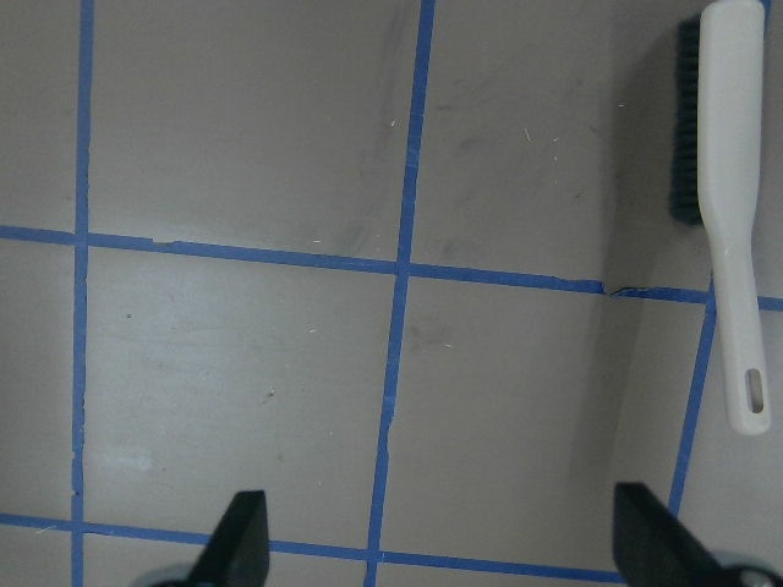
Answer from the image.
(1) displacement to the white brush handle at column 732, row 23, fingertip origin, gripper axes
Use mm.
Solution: Right by 200 mm, then up by 209 mm, then forward by 212 mm
